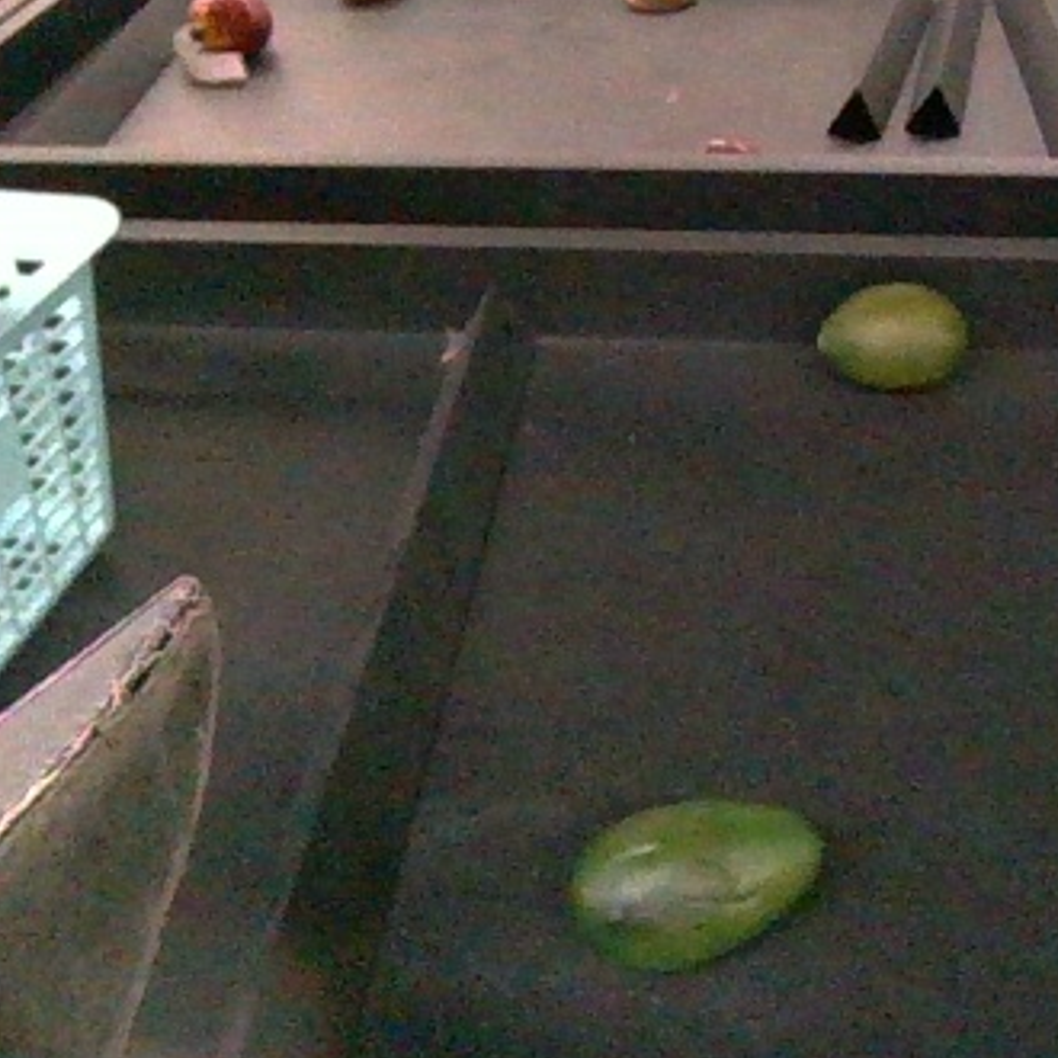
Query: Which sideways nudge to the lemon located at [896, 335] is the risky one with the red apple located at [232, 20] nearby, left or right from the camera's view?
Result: left
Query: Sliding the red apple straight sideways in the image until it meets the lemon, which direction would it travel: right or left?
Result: right
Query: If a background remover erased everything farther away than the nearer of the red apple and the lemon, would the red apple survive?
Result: no
